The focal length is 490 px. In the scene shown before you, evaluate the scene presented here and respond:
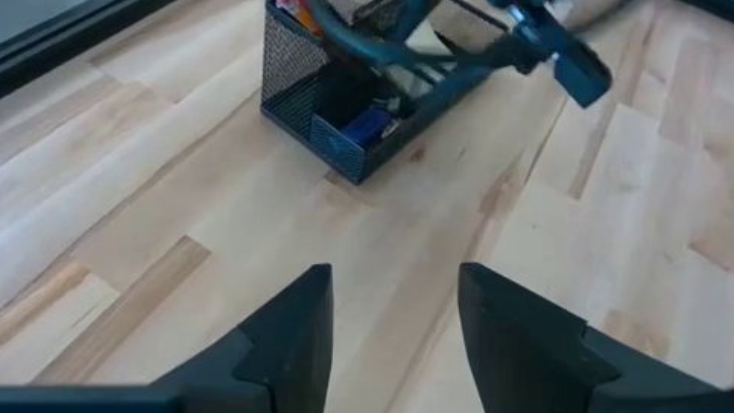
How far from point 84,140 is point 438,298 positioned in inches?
10.56

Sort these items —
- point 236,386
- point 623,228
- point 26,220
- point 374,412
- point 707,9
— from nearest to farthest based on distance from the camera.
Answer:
1. point 236,386
2. point 374,412
3. point 26,220
4. point 623,228
5. point 707,9

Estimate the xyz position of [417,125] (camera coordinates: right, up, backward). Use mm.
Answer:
(38, 61, -373)

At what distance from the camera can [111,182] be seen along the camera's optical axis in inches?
12.80

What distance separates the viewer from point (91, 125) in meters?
0.35

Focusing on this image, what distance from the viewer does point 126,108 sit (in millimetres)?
361

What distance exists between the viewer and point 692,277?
1.093ft

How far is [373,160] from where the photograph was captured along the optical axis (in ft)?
1.14

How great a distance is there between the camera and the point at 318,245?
317 mm

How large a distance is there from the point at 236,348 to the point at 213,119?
0.33 metres

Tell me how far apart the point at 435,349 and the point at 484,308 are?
0.21 m

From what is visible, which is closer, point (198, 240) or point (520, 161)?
point (198, 240)

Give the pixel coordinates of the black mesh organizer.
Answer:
(347, 107)

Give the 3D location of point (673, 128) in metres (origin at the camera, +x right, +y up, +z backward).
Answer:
(0.254, 0.065, -0.412)

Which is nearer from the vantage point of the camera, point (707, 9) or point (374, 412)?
point (374, 412)

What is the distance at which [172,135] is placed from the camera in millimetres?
352

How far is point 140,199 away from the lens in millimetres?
320

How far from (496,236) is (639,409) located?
291 mm
